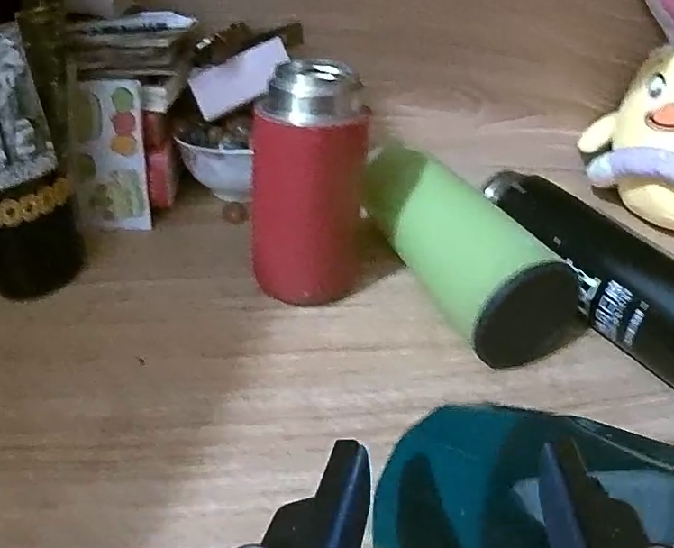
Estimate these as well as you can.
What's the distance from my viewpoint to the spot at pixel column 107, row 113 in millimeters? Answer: roughly 332 millimeters
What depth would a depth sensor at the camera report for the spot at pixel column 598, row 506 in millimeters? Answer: roughly 83 millimeters
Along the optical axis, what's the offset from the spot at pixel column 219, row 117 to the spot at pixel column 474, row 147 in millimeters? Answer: roughly 122 millimeters
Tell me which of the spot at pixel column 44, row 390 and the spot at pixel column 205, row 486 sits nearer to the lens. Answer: the spot at pixel column 205, row 486
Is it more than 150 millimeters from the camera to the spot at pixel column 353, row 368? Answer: yes
